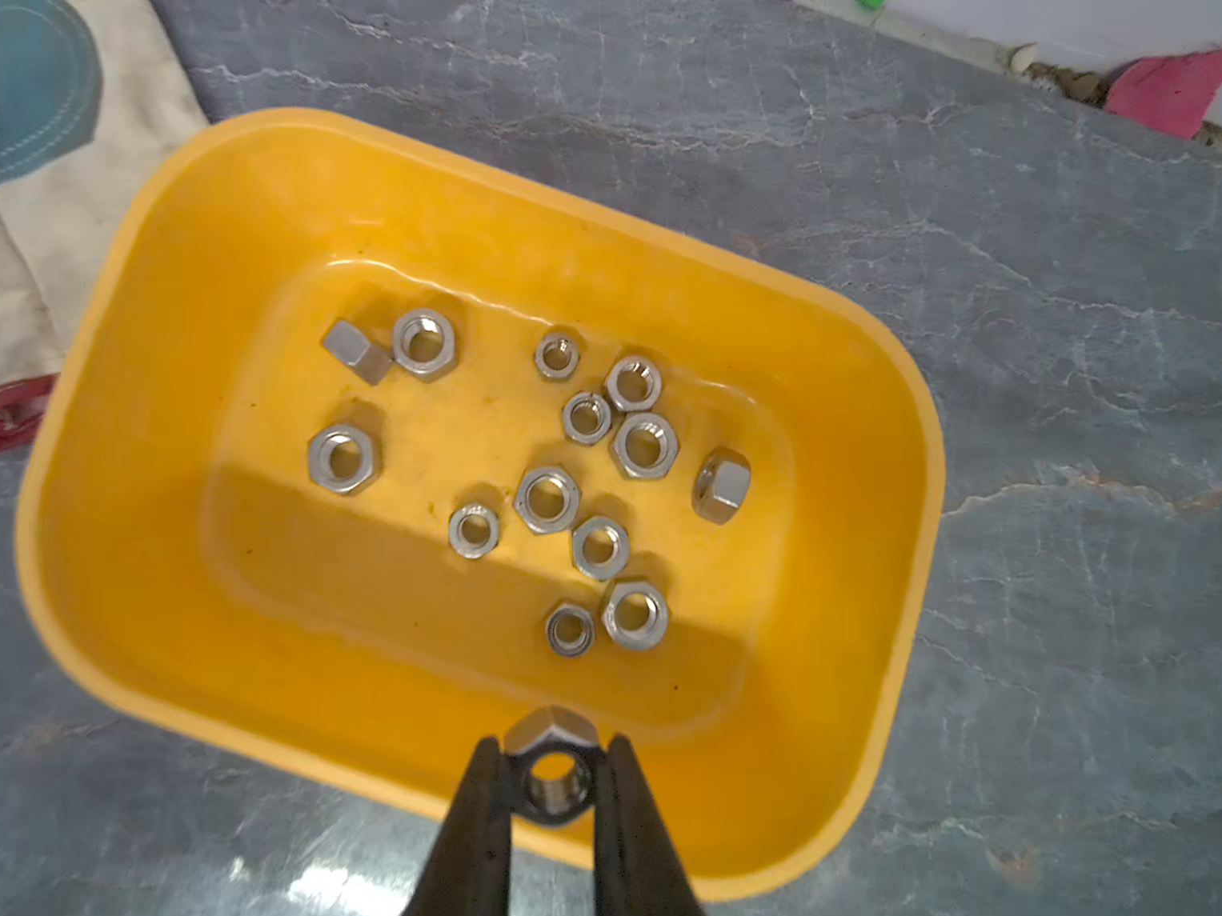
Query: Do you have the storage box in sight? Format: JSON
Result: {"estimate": true}
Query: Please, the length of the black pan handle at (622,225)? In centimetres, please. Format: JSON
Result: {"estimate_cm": null}
